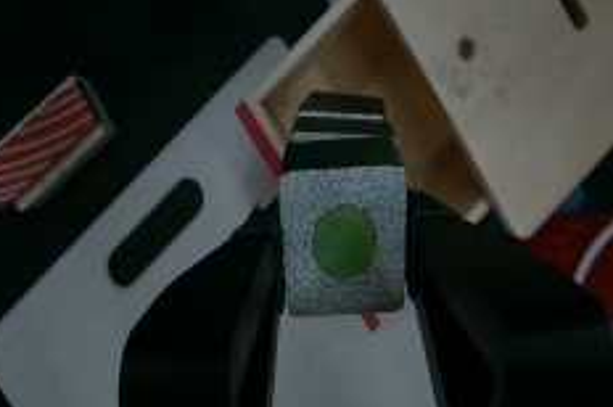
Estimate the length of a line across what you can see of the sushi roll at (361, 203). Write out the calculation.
True size ≈ 3.5 cm
Edge pixels: (281, 203), (405, 203)
Size in the image = 405 - 281 = 124 px
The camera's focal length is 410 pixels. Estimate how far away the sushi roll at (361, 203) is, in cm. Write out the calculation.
Depth = focal length · true size / size in the image = 410 · 3.5 / 124 = 11.6 cm
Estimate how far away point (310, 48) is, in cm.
22.9
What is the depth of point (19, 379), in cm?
30.7
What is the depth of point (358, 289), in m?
0.120
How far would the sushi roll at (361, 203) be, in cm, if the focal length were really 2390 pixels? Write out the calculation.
Depth = focal length · true size / size in the image = 2390 · 3.5 / 124 = 67.5 cm
